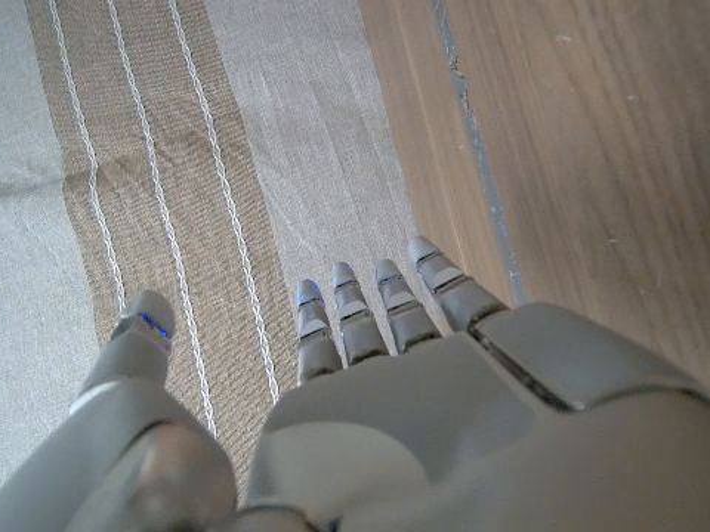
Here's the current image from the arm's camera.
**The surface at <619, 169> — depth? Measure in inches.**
5.6 inches from the camera.

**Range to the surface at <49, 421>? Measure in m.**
Maybe 0.481 meters.

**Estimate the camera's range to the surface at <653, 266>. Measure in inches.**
The depth is 5.5 inches.

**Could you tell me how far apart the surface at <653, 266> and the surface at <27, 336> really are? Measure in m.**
About 0.759 meters, straight-line.

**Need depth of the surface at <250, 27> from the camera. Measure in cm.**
Looks like 55.0 centimeters.

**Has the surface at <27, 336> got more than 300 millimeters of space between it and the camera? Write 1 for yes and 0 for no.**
1

